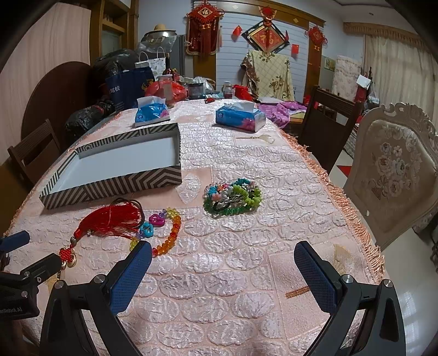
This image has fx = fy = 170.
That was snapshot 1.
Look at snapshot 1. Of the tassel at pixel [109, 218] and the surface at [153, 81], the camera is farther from the surface at [153, 81].
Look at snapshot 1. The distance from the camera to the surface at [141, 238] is 194 mm.
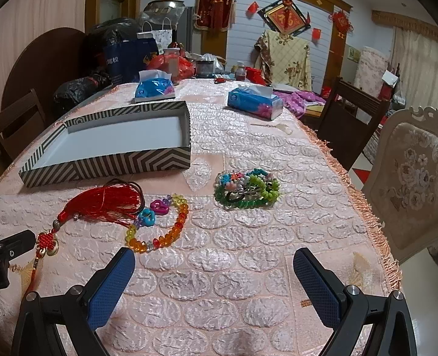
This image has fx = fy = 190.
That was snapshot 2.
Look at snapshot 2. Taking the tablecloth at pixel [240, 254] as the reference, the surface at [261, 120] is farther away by 278 mm.
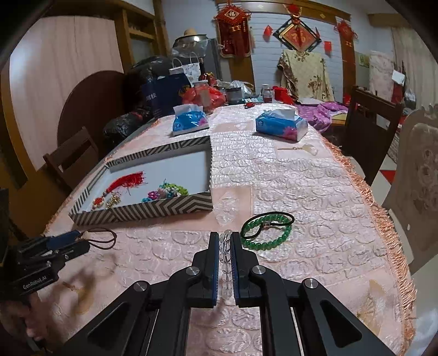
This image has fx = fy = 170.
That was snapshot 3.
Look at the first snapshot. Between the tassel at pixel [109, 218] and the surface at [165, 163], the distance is 161 mm.
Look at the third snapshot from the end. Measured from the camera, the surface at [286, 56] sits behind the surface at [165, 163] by 1746 mm.
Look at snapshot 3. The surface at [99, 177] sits 387 mm from the camera.
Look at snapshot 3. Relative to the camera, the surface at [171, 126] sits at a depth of 686 mm.
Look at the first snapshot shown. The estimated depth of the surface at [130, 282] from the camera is 75 mm.
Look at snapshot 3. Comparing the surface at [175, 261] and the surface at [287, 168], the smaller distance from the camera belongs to the surface at [175, 261].
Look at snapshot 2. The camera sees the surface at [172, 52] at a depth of 663 mm.
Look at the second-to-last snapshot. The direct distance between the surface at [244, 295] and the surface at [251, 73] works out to 1985 mm.
